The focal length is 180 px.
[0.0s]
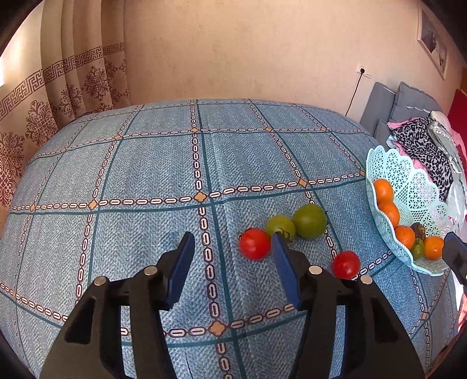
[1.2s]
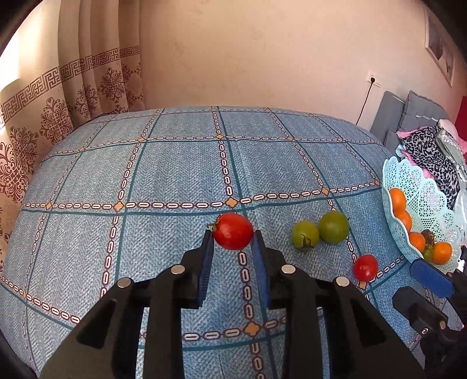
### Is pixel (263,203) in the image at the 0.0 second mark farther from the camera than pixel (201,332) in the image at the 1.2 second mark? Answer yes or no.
yes

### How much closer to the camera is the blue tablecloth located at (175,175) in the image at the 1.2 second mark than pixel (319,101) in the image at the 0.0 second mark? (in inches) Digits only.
32.1

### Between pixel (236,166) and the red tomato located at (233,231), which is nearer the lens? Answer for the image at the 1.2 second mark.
red tomato located at (233,231)

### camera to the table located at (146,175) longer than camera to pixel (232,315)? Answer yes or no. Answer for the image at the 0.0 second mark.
yes

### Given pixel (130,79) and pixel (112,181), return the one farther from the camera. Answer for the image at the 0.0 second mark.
pixel (130,79)

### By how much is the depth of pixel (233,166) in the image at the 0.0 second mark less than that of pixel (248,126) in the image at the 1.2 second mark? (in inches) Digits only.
4.1

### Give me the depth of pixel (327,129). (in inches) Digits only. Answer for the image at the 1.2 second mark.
13.8

